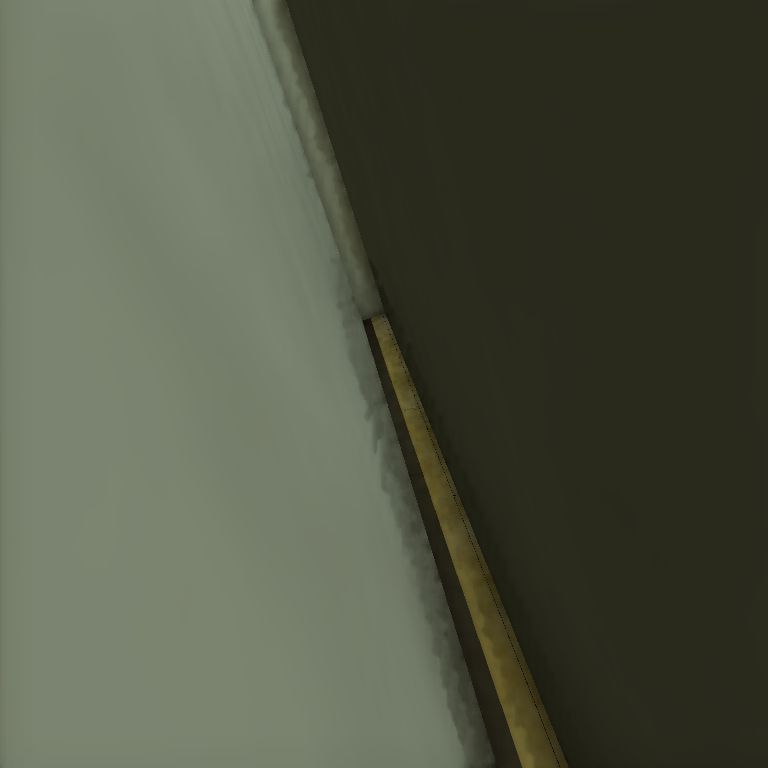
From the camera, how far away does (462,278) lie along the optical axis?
440 mm

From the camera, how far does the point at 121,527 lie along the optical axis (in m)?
0.072

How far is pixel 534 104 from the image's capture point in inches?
7.77

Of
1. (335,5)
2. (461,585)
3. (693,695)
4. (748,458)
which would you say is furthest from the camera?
(461,585)

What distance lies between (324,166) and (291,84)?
12.87 inches

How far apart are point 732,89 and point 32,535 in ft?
0.443

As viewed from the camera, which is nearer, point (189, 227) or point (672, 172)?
point (672, 172)

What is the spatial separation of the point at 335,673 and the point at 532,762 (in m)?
1.070

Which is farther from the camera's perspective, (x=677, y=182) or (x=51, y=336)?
(x=677, y=182)

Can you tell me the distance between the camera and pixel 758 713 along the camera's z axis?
0.182 meters

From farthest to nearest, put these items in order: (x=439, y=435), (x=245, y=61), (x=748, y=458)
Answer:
(x=439, y=435), (x=245, y=61), (x=748, y=458)

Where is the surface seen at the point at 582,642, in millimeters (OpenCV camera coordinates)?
(161, 210, 449)

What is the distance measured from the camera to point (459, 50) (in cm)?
26.0

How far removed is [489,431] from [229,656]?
1.638ft

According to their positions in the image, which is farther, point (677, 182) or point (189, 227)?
point (189, 227)

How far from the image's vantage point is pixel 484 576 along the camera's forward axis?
1.335 meters

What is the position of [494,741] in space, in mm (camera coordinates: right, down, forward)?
(207, 670, 1036)

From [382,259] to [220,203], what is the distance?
49.50 inches

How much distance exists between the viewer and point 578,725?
2.126 ft

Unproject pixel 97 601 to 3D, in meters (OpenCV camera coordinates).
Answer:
(-0.032, 0.025, 0.062)

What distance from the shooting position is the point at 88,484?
0.223ft

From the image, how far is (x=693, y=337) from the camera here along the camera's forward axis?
0.483 feet

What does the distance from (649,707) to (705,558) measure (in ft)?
0.611
